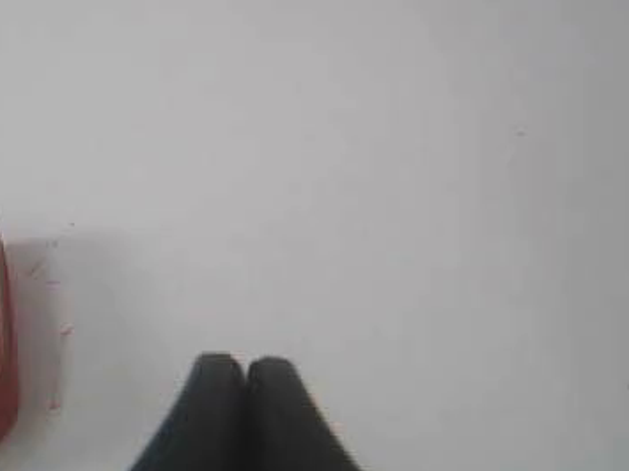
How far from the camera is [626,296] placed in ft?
1.173

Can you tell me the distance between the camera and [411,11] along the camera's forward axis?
1.790ft

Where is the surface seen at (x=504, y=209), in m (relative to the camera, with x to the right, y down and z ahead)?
(0.085, -0.012, 0.401)

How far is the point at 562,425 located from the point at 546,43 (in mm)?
259

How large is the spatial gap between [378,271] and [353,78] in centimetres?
15.7

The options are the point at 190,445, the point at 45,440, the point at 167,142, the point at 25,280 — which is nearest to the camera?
the point at 190,445

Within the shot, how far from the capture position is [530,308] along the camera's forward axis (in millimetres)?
357

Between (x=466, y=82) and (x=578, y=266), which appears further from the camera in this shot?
(x=466, y=82)

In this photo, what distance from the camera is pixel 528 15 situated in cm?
52.8

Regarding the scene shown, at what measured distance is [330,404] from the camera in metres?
0.305

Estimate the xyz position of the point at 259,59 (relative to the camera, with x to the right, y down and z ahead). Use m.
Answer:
(-0.033, -0.107, 0.523)

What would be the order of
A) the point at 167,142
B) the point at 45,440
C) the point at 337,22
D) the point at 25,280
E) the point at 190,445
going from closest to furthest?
1. the point at 190,445
2. the point at 45,440
3. the point at 25,280
4. the point at 167,142
5. the point at 337,22

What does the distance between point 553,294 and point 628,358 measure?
3.9 centimetres

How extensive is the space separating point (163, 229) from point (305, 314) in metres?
0.091

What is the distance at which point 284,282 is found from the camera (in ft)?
1.245

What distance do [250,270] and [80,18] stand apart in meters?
0.293

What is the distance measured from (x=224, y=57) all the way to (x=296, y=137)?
0.103 metres

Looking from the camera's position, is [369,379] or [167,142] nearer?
[369,379]

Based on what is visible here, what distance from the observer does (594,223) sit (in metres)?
0.390

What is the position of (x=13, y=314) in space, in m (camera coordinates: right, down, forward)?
(-0.131, 0.034, 0.374)

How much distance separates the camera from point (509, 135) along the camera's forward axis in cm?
44.3

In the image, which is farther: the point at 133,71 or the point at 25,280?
the point at 133,71

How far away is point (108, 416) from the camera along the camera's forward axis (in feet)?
1.098
